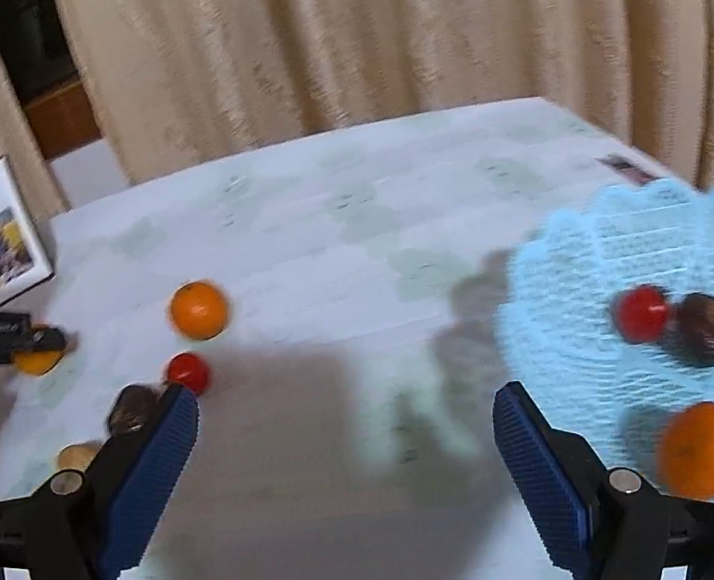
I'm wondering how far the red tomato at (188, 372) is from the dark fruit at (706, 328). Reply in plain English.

The red tomato at (188, 372) lies at a distance from the dark fruit at (706, 328) of about 26.2 cm.

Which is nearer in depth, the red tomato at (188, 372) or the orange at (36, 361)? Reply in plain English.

In the depth comparison of the red tomato at (188, 372) and the orange at (36, 361), the closer one is the red tomato.

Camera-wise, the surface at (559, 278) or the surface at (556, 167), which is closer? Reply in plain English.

Between the surface at (559, 278) and the surface at (556, 167), the one closer to the camera is the surface at (559, 278).

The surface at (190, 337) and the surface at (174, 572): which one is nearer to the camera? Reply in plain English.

Of the surface at (174, 572) and the surface at (190, 337), the one nearer the lens is the surface at (174, 572).

